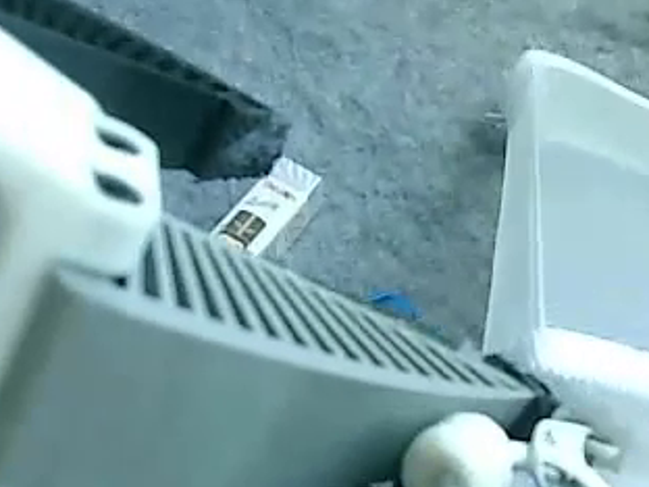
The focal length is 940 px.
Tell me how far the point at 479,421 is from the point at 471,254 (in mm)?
194

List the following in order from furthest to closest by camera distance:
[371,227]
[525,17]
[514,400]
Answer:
[525,17] > [371,227] > [514,400]

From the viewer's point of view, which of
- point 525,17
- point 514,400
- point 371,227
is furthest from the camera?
point 525,17

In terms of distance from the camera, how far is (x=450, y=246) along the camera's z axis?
0.983 feet

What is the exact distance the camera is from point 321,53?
1.140 ft

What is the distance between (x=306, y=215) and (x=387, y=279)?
3.3cm

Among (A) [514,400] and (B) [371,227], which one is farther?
(B) [371,227]

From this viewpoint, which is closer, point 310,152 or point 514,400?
point 514,400

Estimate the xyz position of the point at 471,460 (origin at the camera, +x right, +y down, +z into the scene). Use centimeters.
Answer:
(1.6, 2.4, 10.1)

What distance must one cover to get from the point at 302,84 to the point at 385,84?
0.095 feet

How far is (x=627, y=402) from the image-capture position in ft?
0.437

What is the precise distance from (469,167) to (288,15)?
91 mm

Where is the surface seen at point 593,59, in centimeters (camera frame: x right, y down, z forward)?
(9.9, -6.9, 34.5)

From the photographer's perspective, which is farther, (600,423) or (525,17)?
(525,17)

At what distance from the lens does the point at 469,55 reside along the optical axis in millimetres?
346

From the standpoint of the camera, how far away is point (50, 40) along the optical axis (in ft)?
0.475

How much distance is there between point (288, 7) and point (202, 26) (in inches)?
1.23

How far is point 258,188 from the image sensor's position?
0.974 ft

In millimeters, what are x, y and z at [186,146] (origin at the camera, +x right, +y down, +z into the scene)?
(-22, -16, 163)

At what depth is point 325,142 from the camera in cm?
32.5

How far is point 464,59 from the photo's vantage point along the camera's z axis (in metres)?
0.346

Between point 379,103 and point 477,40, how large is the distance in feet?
0.157

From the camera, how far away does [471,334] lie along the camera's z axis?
281mm
